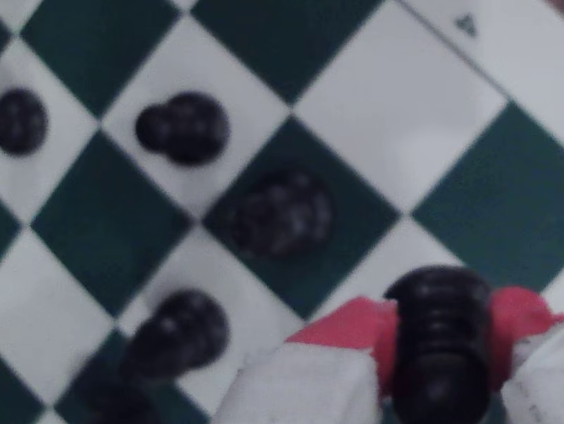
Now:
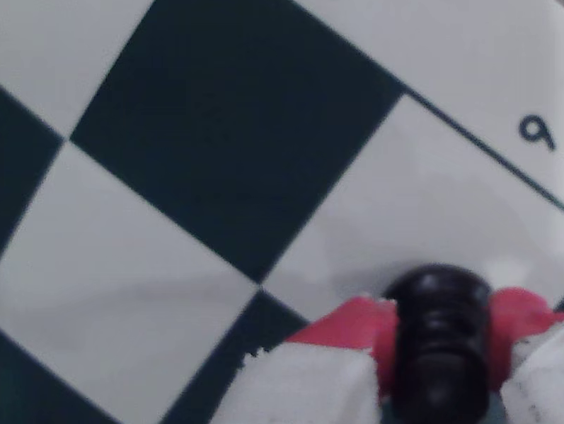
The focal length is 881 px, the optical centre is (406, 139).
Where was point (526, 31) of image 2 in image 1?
out of view
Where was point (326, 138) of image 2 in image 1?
out of view
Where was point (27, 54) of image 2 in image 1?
[384, 157]
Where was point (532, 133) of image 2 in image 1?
out of view
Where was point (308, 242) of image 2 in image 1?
[555, 291]
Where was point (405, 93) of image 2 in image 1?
out of view
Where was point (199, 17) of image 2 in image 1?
[505, 149]
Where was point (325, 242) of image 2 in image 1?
out of view
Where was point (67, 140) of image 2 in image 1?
[406, 215]
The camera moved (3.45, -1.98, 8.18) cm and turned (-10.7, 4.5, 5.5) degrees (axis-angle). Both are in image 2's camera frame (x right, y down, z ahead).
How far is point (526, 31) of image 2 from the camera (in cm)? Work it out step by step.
Same point in image 1: out of view, so can't triangulate
Estimated depth ~ 11.8 cm
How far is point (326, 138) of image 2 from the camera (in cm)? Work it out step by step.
Same point in image 1: out of view, so can't triangulate
Estimated depth ~ 12.2 cm
